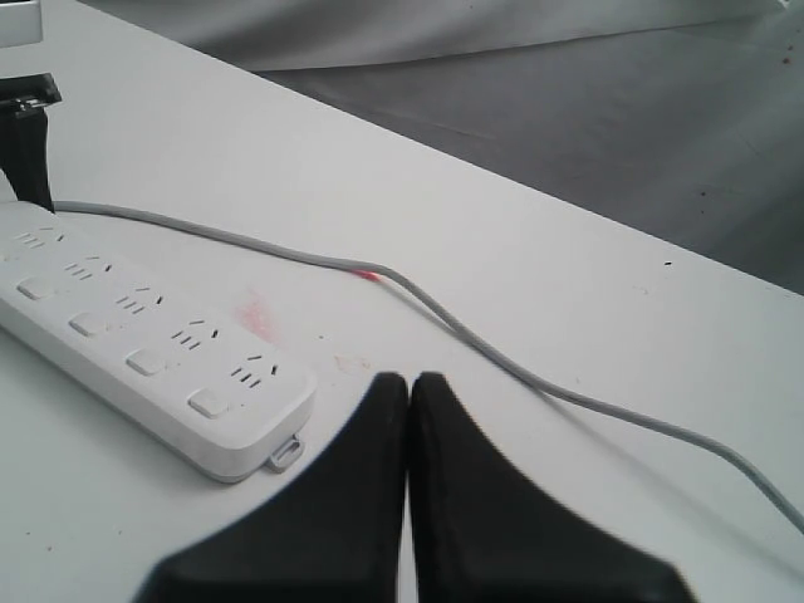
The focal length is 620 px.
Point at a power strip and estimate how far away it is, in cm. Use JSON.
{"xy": [202, 383], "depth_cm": 30.7}
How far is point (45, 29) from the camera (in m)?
0.745
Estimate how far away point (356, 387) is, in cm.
37.4
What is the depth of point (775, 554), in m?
0.347
